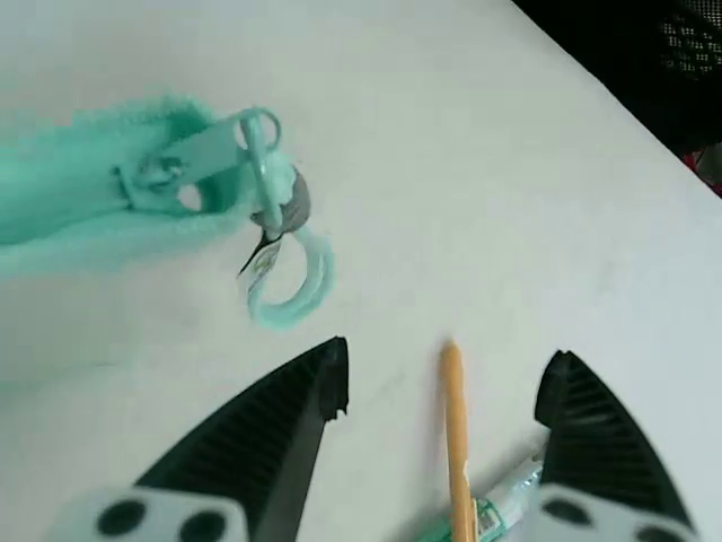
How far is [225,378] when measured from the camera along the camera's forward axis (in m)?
0.266

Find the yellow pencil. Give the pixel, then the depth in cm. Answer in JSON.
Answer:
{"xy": [455, 440], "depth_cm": 28.2}

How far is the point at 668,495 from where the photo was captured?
0.077 m

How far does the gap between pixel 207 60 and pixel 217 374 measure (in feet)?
0.576

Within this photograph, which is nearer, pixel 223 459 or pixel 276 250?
pixel 223 459

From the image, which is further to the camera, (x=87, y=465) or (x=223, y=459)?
(x=87, y=465)

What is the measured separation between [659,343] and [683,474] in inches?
3.42

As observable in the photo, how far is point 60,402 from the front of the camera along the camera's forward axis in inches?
9.58

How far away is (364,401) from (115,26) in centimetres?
24.8

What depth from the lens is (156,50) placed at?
28.3 centimetres

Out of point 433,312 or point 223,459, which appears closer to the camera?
point 223,459

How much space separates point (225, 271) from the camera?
0.275 metres

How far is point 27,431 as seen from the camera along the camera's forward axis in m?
0.237

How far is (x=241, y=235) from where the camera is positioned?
28.0cm

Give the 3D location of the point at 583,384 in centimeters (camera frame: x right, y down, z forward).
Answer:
(4.3, 2.3, 10.4)

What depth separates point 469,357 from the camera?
306 millimetres

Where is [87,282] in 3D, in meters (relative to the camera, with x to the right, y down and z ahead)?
(-0.142, 0.006, 0.255)

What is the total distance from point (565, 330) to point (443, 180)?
124 mm
